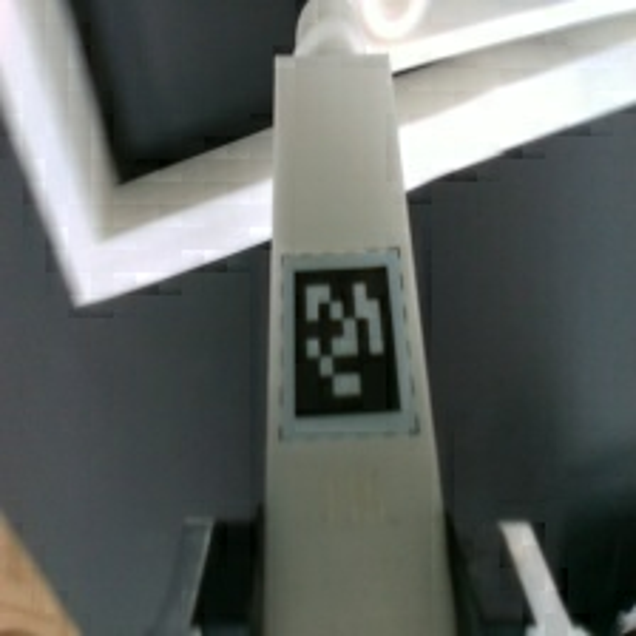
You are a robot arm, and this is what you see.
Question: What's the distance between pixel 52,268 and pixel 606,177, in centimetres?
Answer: ~33.9 centimetres.

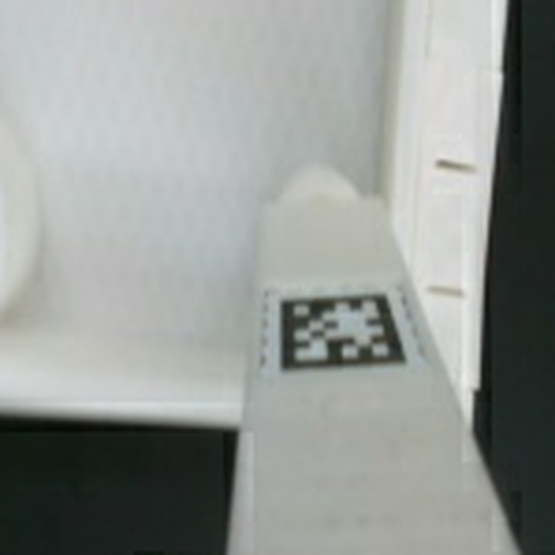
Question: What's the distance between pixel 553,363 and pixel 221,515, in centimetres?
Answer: ~11.7 centimetres.

